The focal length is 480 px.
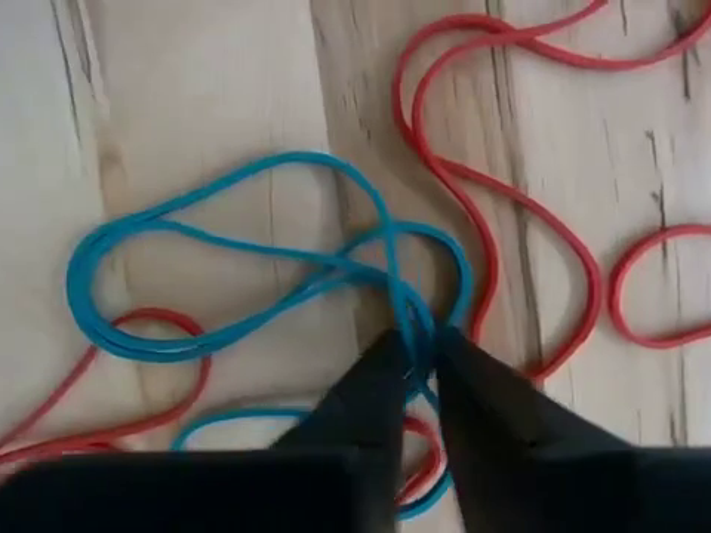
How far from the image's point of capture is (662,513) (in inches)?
1.35

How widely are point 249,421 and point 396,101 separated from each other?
0.080m

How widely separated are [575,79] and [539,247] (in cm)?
3.7

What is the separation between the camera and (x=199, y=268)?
10.8 centimetres

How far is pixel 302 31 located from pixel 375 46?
0.050ft

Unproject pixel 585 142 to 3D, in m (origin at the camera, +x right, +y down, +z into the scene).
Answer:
(0.051, -0.027, 0.104)

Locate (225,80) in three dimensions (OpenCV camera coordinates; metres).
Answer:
(-0.027, -0.038, 0.100)

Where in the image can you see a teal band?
[237, 282]

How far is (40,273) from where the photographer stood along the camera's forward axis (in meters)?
0.108

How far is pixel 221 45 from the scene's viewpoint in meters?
0.099

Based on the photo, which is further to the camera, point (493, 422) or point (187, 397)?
point (187, 397)

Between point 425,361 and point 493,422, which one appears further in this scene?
point 425,361

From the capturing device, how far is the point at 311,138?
103 mm

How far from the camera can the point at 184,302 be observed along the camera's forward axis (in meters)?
0.109

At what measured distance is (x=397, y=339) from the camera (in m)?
0.093

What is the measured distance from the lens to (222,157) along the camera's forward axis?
0.103m

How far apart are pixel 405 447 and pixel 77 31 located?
0.115 m
